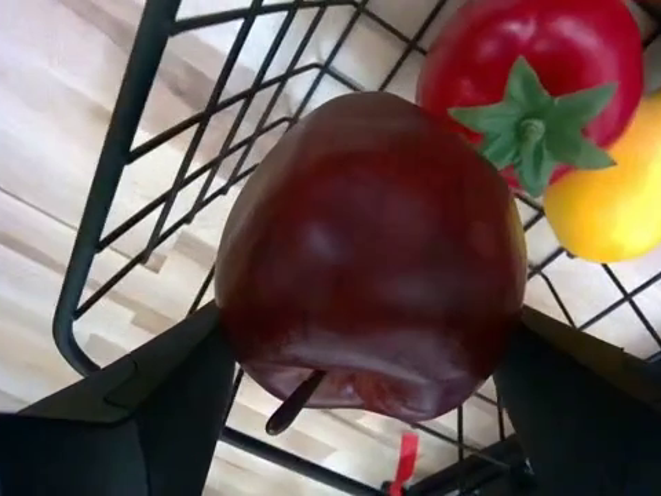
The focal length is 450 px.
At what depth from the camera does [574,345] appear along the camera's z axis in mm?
78

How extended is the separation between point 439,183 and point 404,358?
3.2cm

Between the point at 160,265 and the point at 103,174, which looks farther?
the point at 160,265

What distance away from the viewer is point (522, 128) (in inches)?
5.21

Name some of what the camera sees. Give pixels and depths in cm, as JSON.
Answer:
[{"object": "dark red round fruit", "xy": [366, 255], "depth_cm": 7.5}]

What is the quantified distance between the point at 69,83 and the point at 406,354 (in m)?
0.216

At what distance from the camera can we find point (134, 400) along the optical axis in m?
0.061

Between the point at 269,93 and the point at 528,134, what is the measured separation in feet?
0.389

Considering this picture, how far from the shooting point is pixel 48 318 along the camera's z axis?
31.8 cm

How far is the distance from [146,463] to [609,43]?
0.498 ft

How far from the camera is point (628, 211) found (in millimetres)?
159

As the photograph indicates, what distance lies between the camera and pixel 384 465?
1.246 feet

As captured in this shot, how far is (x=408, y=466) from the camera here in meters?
0.361

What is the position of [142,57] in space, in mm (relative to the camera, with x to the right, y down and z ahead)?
(-32, -33, 76)

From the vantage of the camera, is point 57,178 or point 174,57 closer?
point 174,57

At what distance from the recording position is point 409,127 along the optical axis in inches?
3.39

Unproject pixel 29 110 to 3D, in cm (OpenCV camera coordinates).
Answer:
(-15.2, -6.9, 22.4)

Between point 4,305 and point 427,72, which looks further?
point 4,305
